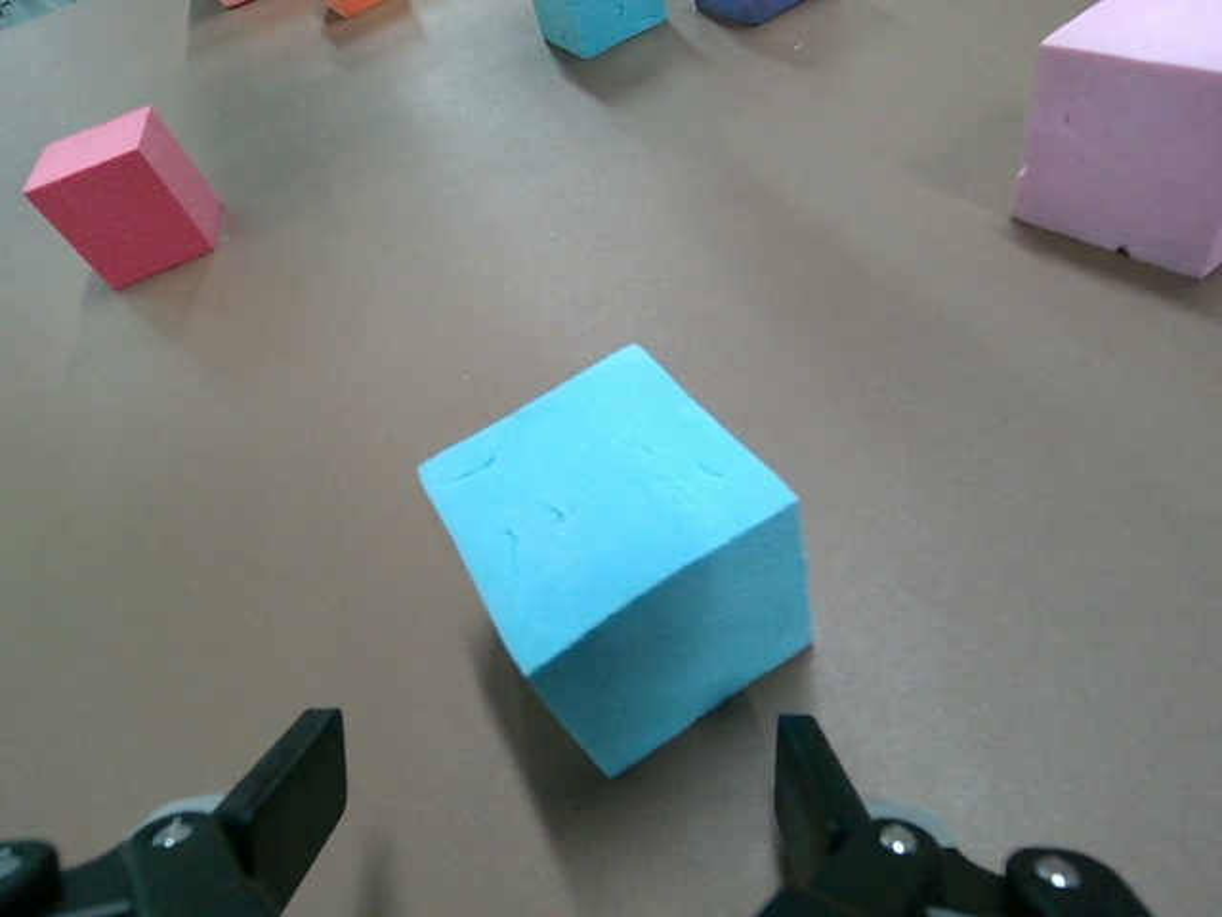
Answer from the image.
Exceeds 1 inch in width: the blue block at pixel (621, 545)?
Yes.
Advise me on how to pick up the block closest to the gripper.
Turn the gripper to line up with two opposite sides of the block, then squeeze gently so the soft surface isn't dented.
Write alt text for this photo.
A black two-fingered gripper reaches toward a light blue block on a grayish-brown surface, with other colorful blocks scattered beyond it.
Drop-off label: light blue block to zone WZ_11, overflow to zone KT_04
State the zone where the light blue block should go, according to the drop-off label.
Zone WZ_11
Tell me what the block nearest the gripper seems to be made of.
It seems to be made of soft foam.
